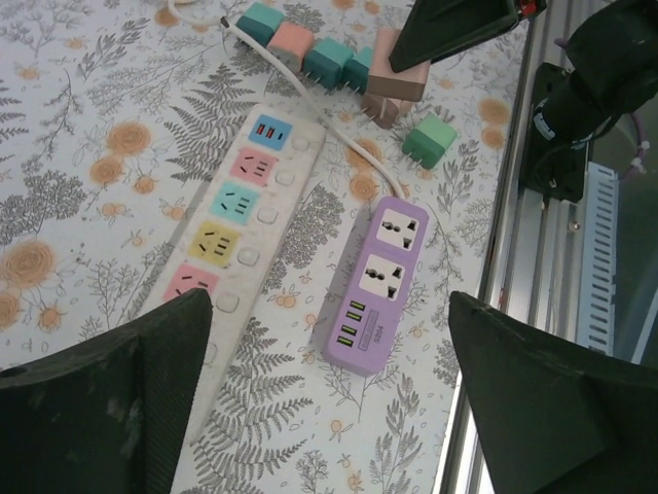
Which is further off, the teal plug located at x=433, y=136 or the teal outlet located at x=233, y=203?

The teal plug is further away.

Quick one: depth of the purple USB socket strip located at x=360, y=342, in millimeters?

I'd estimate 321 millimeters.

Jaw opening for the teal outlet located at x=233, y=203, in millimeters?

It measures about 33 millimeters.

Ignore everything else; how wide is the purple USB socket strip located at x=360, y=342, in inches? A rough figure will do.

2 inches or so.

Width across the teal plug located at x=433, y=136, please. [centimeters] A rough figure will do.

4 centimeters or so.

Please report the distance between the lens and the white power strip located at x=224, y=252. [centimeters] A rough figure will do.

The camera is 33 centimeters from the white power strip located at x=224, y=252.

